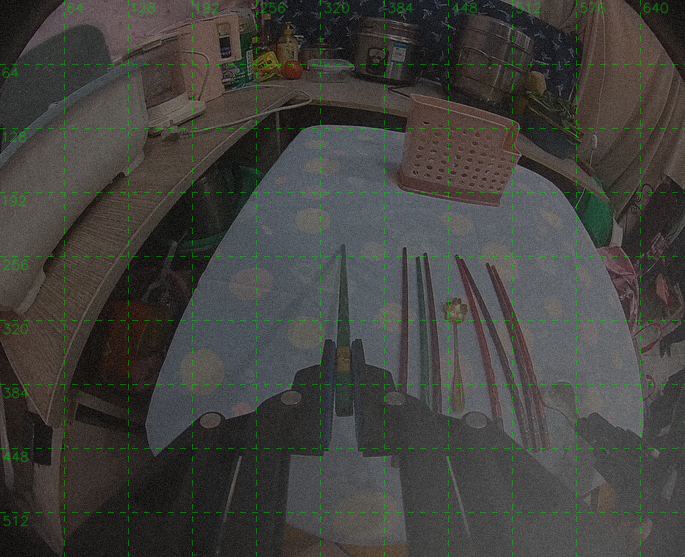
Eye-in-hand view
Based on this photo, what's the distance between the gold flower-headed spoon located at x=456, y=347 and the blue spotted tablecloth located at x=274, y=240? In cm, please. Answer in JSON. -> {"answer_cm": 23.8}
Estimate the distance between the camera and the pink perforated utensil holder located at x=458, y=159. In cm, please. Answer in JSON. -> {"answer_cm": 33.0}
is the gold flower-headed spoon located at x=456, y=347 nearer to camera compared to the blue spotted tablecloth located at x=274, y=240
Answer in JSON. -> {"answer": true}
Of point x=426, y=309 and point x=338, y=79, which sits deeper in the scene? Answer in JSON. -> {"answer": "point x=338, y=79"}
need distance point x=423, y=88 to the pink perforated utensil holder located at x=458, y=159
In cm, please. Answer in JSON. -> {"answer_cm": 72.2}
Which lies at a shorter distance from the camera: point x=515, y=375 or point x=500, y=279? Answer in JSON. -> {"answer": "point x=515, y=375"}
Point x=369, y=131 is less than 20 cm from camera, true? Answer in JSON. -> {"answer": false}
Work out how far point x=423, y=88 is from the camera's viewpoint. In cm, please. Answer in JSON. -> {"answer_cm": 78.0}
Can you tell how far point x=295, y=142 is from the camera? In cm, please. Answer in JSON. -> {"answer_cm": 48.1}
